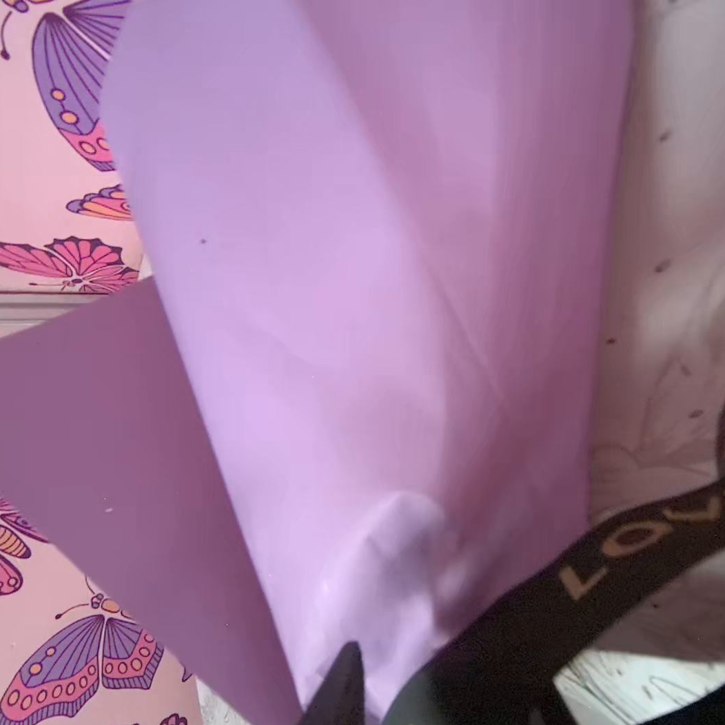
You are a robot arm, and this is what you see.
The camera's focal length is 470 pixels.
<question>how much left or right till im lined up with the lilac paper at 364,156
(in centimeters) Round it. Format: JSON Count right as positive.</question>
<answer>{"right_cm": -1}</answer>
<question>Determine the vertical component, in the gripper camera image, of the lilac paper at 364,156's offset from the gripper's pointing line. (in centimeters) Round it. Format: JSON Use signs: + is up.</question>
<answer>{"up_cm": 9}</answer>
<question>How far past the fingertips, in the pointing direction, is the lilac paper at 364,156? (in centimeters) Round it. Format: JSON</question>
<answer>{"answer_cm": 3}</answer>
